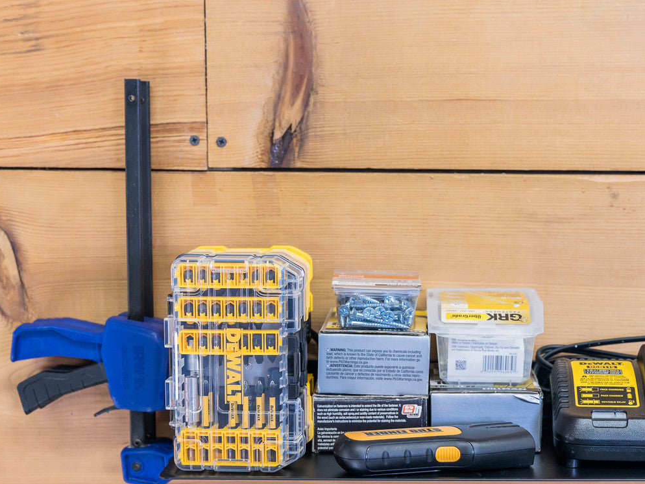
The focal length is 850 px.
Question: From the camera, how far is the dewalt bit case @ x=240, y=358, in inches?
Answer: 23.9 in

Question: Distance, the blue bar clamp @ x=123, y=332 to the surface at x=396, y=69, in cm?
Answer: 29.8 cm

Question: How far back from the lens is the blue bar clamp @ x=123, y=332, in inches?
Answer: 25.3 in

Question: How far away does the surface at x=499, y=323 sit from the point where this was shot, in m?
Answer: 0.626 m

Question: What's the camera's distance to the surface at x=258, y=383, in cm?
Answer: 61.4 cm

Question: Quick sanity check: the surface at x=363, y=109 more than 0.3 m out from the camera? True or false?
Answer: True

